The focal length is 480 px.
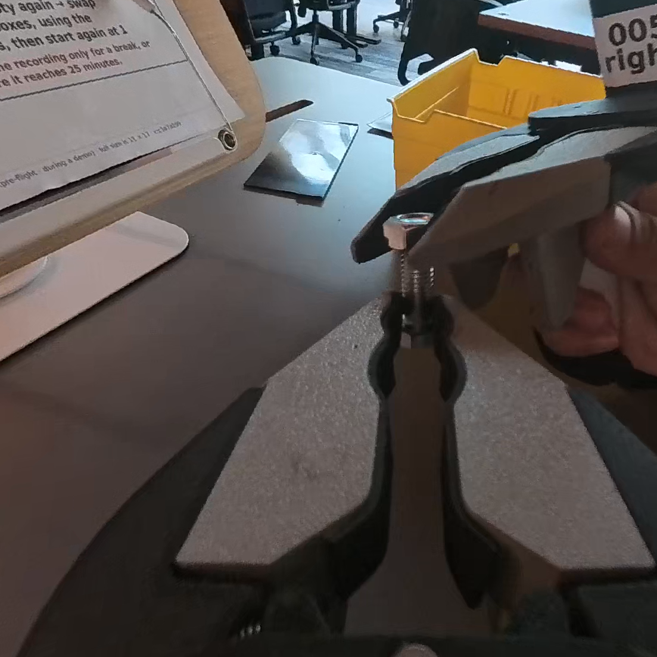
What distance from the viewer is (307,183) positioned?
1.525ft

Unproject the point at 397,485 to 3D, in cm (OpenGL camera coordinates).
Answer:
(3.5, -7.5, -22.6)

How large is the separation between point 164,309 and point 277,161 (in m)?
0.238

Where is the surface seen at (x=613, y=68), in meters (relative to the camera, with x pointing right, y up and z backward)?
(0.127, 0.115, -0.194)

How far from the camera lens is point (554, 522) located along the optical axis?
2.51 inches

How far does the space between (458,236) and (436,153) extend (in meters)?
0.246

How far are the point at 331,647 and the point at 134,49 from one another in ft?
1.036

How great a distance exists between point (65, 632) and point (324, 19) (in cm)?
501.4

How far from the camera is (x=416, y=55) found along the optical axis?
1.941 m

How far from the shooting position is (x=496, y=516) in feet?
0.217

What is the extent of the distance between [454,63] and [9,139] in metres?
0.347

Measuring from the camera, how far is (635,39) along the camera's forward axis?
0.180 meters

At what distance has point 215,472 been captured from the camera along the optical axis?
0.081 m

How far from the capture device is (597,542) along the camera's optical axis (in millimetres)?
60

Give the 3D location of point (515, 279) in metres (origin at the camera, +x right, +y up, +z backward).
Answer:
(0.147, 0.038, -0.351)

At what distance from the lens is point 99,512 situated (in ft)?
0.740

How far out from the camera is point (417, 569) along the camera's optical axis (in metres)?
0.196
